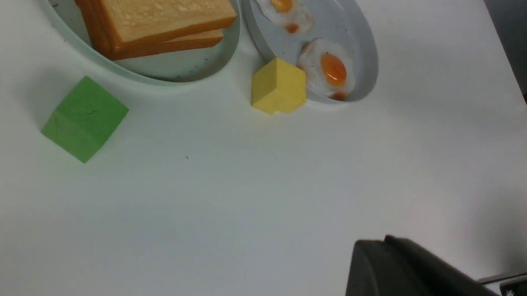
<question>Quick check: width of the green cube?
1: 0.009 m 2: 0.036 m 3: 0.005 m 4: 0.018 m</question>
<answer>2</answer>
